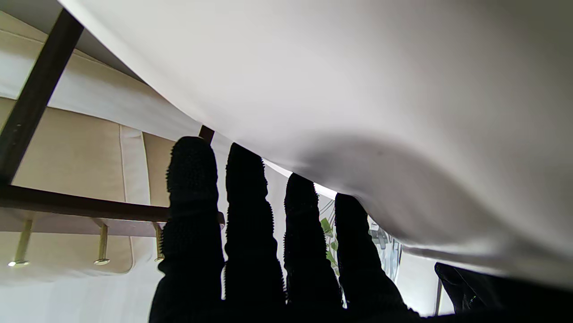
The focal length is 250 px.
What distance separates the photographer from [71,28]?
17.1 centimetres

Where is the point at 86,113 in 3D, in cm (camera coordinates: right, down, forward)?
(-28.5, -6.3, 33.5)

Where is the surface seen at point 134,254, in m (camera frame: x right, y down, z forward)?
(-0.253, 0.153, 0.389)

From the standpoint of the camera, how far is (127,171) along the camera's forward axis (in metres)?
0.38

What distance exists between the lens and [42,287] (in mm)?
299

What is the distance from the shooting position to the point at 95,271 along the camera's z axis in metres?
0.34

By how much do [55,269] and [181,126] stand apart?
10.55 inches

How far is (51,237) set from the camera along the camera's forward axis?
0.31 metres

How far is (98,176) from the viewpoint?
1.128ft

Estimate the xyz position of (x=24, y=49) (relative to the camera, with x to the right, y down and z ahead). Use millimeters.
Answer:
(-312, -128, 278)

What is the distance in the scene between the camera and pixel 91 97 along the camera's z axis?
33.8cm

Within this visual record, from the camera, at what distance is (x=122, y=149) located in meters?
0.37

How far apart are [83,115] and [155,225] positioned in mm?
222

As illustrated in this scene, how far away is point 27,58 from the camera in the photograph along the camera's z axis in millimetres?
282

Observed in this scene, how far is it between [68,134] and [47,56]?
0.21 meters
